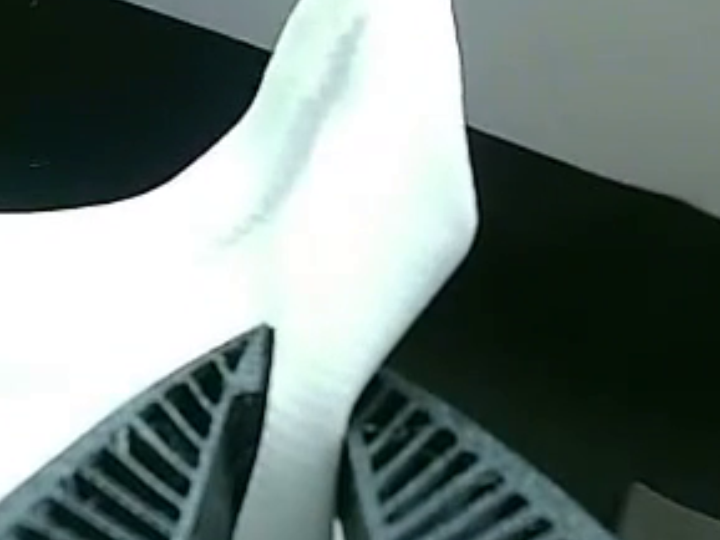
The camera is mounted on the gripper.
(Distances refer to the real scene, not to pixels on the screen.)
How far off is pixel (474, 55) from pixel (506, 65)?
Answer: It comes to 1.3 centimetres.
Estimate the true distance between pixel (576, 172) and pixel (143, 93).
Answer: It's about 18.2 centimetres.
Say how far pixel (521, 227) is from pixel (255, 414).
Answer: About 33.3 centimetres.
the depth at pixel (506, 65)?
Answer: Approximately 43.2 centimetres.
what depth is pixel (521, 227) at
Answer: About 45.1 centimetres from the camera.
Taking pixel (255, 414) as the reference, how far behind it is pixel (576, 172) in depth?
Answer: Just about 34.2 centimetres.
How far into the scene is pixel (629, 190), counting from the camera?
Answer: Estimated at 47.0 centimetres.
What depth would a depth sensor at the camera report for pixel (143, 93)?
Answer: Pixel (143, 93) sits about 44.6 centimetres away.
